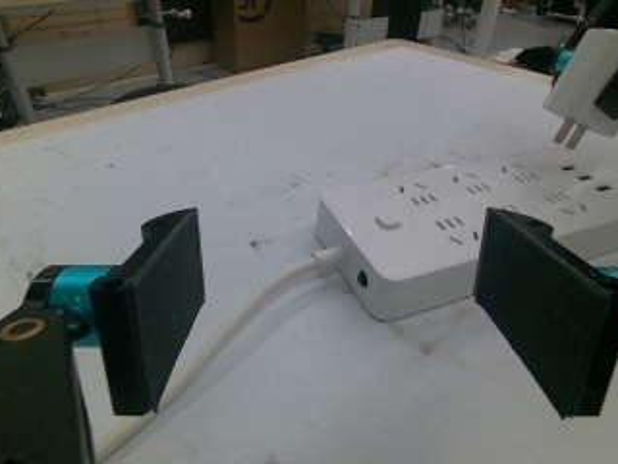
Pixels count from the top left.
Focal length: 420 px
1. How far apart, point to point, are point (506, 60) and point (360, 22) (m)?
Approx. 0.782 m.
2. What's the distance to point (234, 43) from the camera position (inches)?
Approx. 98.0 in.
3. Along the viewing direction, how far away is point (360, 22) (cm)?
Approx. 217.5 cm.
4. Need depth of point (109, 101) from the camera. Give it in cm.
Approx. 210.0 cm.
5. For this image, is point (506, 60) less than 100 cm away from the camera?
No.
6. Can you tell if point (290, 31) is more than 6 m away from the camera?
No.
